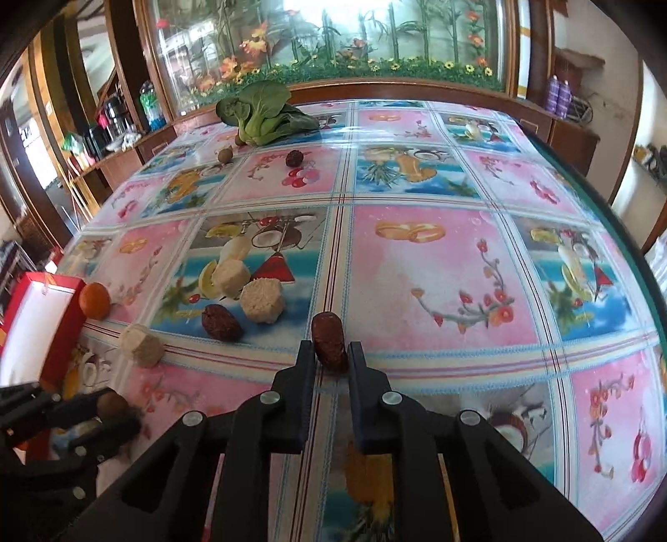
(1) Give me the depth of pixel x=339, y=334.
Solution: approximately 123 millimeters
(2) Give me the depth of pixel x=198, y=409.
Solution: approximately 117 millimeters
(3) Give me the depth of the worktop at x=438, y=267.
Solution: approximately 161 millimeters
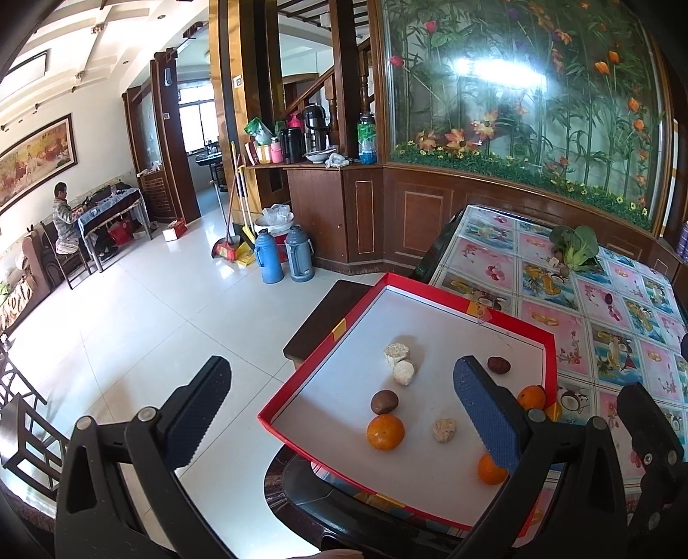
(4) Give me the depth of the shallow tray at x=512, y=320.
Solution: approximately 290 millimeters
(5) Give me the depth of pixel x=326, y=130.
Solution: approximately 1576 millimeters
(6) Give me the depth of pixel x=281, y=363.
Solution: approximately 1223 millimeters
